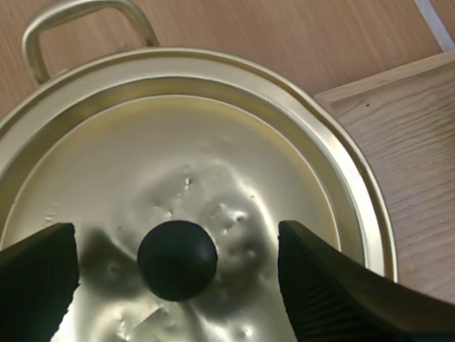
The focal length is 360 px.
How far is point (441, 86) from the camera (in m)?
0.240
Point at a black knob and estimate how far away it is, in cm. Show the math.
Position in the image: (176, 260)
Edge pixels: (160, 225), (196, 296)
Size in pixels = sqrt((196 - 160)**2 + (296 - 225)**2) = 80 px
True size ~ 2.5 cm
Depth = focal length * true size / size in pixels = 360 * 2.5 / 80 = 11.2 cm
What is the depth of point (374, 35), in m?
0.255
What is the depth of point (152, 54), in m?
0.148
